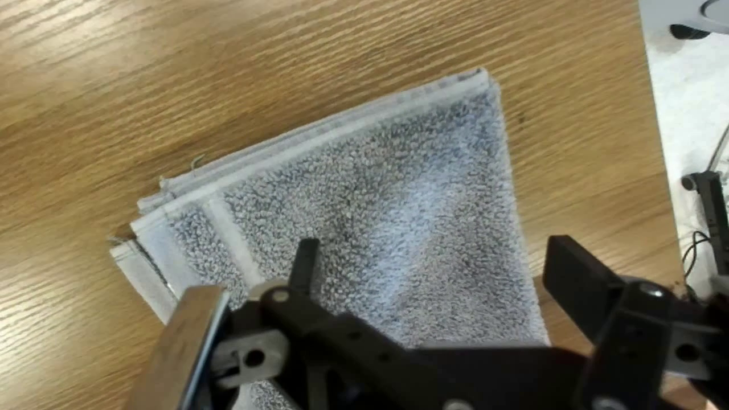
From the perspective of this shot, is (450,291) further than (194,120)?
Yes

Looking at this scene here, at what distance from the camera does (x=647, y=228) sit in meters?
0.240

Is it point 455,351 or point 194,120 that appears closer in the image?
point 455,351

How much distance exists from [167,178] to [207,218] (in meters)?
0.026

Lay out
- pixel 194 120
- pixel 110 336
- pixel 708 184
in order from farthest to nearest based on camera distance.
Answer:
pixel 708 184 → pixel 110 336 → pixel 194 120

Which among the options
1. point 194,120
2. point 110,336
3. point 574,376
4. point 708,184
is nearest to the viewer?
point 574,376

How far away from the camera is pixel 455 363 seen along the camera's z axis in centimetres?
9.0

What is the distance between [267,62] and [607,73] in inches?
6.51

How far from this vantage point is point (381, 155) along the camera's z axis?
195 mm

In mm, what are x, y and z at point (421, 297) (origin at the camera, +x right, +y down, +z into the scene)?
(29, 48, 223)

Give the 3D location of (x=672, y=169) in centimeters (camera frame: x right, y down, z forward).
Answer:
(75.2, -9.2, 102.6)

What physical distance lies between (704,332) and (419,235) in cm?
12.1

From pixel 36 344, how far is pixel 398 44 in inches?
9.11

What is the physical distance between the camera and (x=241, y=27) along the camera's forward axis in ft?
0.589

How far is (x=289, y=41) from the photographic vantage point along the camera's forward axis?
7.24 inches

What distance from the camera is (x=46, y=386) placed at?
0.715 ft

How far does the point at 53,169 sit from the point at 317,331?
0.539 feet

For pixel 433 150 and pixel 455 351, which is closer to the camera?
pixel 455 351

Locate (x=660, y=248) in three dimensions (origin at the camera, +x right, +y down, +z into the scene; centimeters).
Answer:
(17.2, 2.4, 24.5)

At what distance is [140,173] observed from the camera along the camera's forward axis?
0.192 meters

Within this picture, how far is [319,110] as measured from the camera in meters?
0.194

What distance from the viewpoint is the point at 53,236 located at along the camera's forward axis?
0.640ft

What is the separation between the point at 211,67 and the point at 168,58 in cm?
1.7
